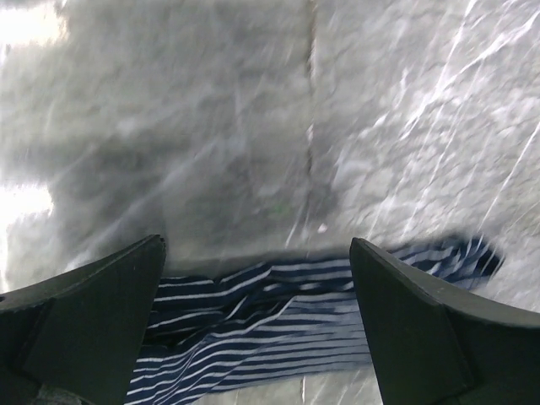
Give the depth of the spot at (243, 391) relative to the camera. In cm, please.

21.6

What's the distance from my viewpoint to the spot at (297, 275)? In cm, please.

19.3

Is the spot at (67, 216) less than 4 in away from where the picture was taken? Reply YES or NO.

NO

